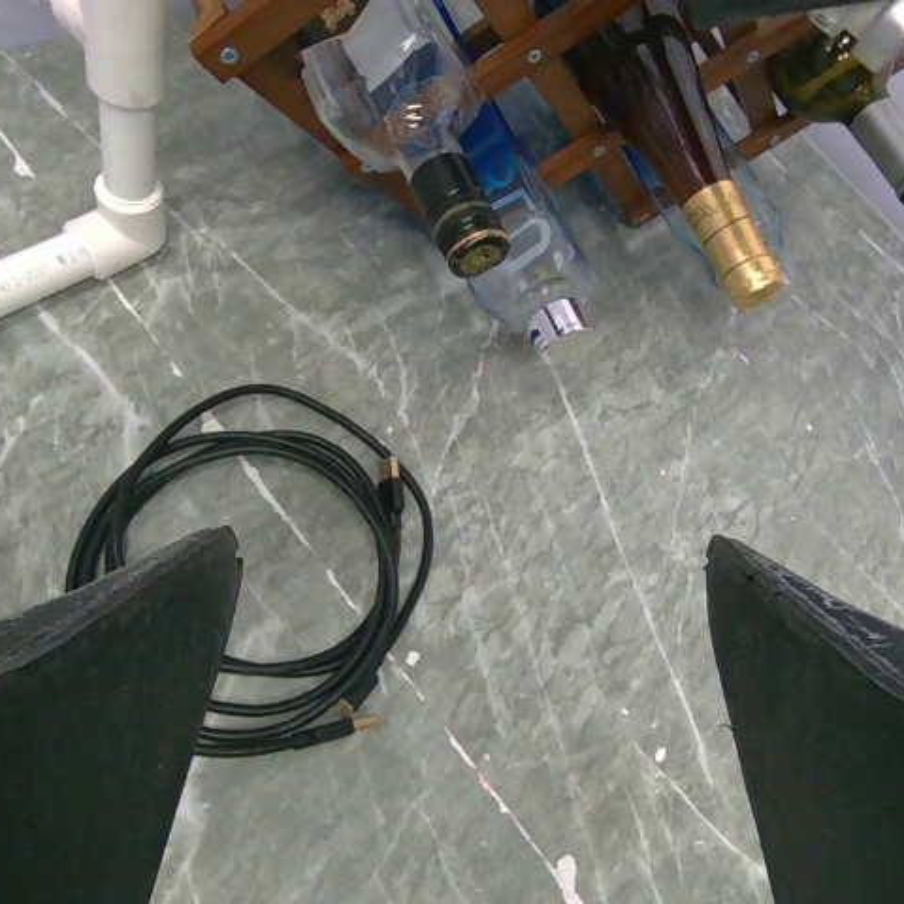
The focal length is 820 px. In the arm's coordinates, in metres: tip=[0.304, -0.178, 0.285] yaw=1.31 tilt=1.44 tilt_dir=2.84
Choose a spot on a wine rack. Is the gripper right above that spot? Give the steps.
Wine rack: pixel (242, 38)
Going straight down, the gripper lands at: (307, 785)
Offset right in the image ≈ -0.081 m
Offset up in the image ≈ 0.262 m
Image right, in the arm's axes = (cos(yaw), sin(yaw)) = (cos(1.31), sin(1.31)) = (0.258, 0.966)
Image up, in the arm's axes = (-sin(yaw), cos(yaw)) = (-0.966, 0.258)
Move = offset right * image right + offset up * image up = -0.081 * (0.258, 0.966) + 0.262 * (-0.966, 0.258) = (-0.274, -0.011) m
New position = tip + move = (0.304, -0.178) + (-0.274, -0.011) = (0.030, -0.189) m
Length of the move = sqrt((-0.274)^2 + (-0.011)^2) = 0.274 m
Lined up (within 0.02 m)? 0.274 >= 0.02, so no
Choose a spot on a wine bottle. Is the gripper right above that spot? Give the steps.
Wine bottle: pixel (635, 70)
Going straight down, the gripper lands at: (307, 785)
Offset right in the image ≈ 0.111 m
Offset up in the image ≈ 0.343 m
Image right, in the arm's axes = (cos(yaw), sin(yaw)) = (cos(1.31), sin(1.31)) = (0.258, 0.966)
Image up, in the arm's axes = (-sin(yaw), cos(yaw)) = (-0.966, 0.258)
Move = offset right * image right + offset up * image up = 0.111 * (0.258, 0.966) + 0.343 * (-0.966, 0.258) = (-0.303, 0.196) m
New position = tip + move = (0.304, -0.178) + (-0.303, 0.196) = (0.001, 0.018) m
Length of the move = sqrt((-0.303)^2 + 0.196^2) = 0.361 m
Lined up (within 0.02 m)? 0.361 >= 0.02, so no
